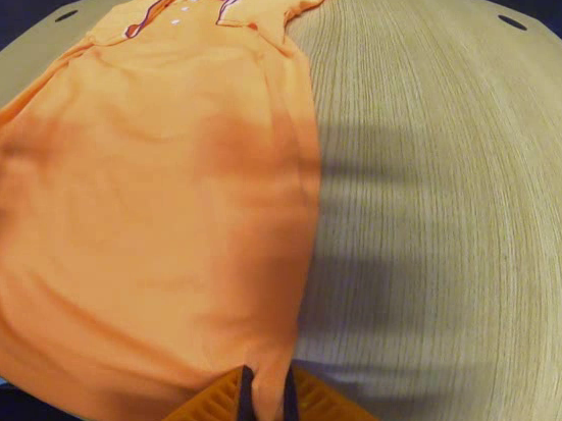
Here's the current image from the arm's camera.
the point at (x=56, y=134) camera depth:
207 millimetres
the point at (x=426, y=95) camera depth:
216 millimetres
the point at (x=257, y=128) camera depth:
192 millimetres
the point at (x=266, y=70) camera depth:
225 millimetres
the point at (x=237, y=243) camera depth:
155 millimetres
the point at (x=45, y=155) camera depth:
197 millimetres
